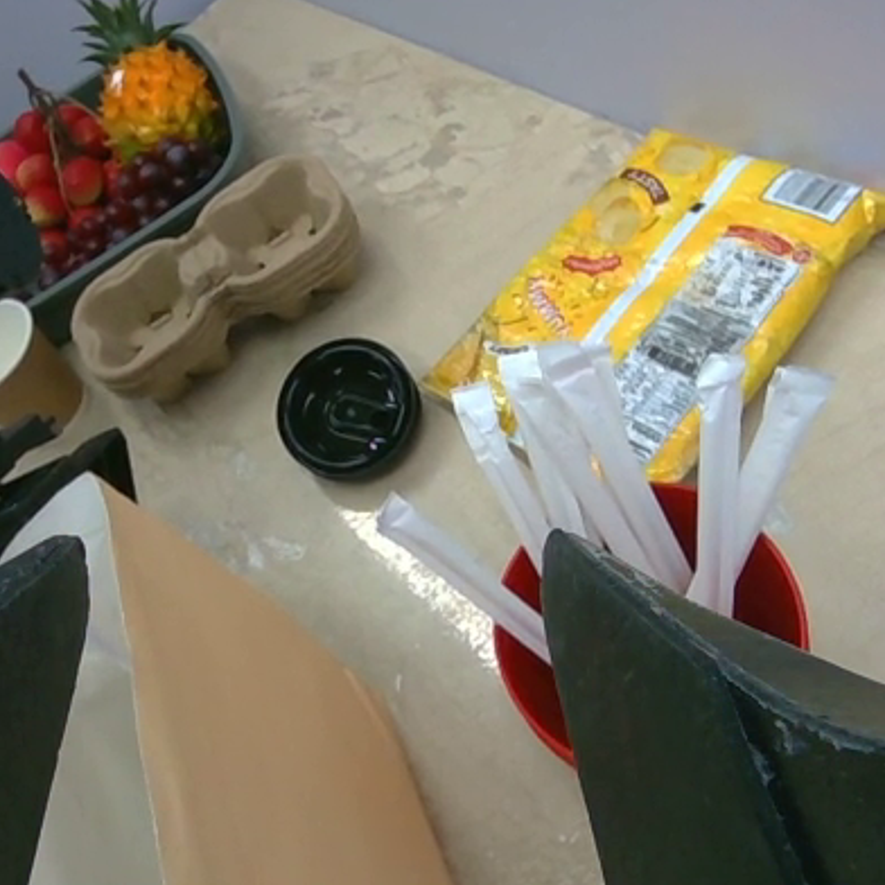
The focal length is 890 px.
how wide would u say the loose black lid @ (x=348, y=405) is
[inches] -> Looks like 3.6 inches.
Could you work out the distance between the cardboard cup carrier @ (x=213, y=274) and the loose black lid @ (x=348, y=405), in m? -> About 0.135 meters, straight-line.
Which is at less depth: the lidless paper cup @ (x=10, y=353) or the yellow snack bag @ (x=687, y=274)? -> The yellow snack bag is closer to the camera.
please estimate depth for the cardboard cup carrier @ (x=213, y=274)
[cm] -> 60.7 centimeters.
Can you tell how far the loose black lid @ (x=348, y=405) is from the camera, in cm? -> It's about 56.8 centimeters away.
